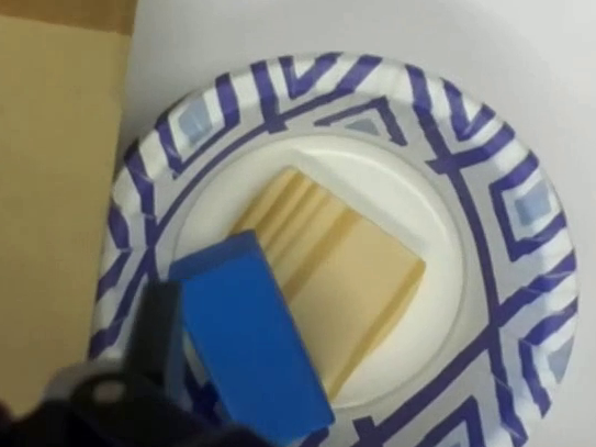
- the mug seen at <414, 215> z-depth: mug not found
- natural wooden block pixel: <355, 294>
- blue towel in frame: nope
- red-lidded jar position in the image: can't see any red-lidded jar
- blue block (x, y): <255, 345>
